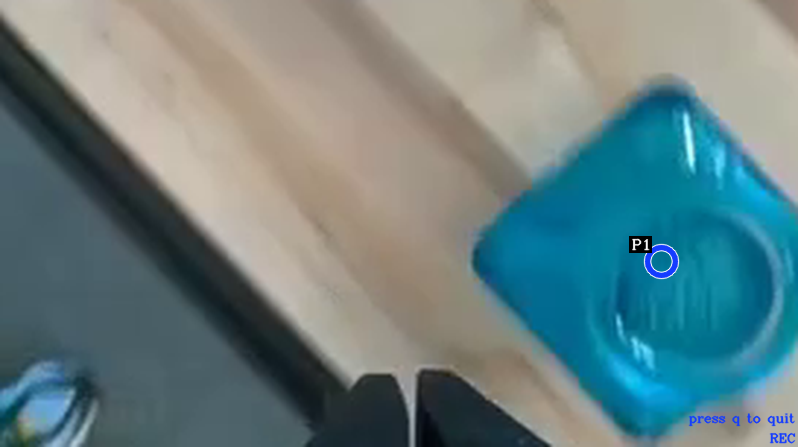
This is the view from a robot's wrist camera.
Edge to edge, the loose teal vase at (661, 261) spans 6.6 centimeters.
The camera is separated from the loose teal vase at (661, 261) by 20.6 centimeters.
